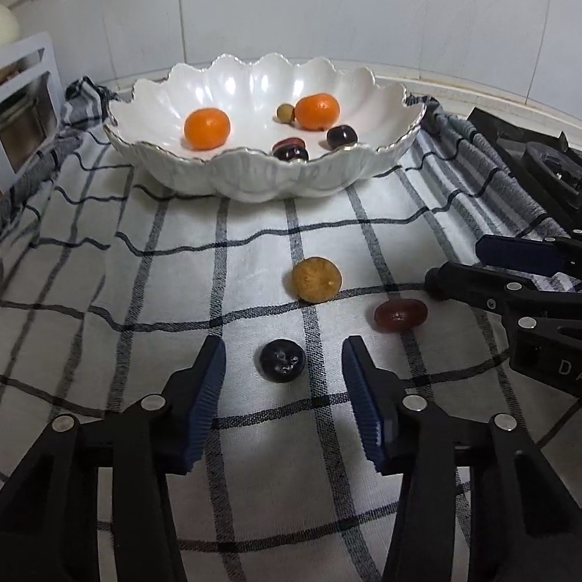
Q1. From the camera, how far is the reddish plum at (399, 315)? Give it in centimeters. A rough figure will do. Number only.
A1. 16

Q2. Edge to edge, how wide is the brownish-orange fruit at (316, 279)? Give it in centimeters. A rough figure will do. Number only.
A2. 3

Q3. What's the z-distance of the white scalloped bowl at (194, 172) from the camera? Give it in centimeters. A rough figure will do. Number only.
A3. 18

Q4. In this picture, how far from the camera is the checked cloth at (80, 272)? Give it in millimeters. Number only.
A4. 193

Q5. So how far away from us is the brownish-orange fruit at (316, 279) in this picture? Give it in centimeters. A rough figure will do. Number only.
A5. 17

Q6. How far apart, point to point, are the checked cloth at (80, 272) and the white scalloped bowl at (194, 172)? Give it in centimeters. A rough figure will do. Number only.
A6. 11

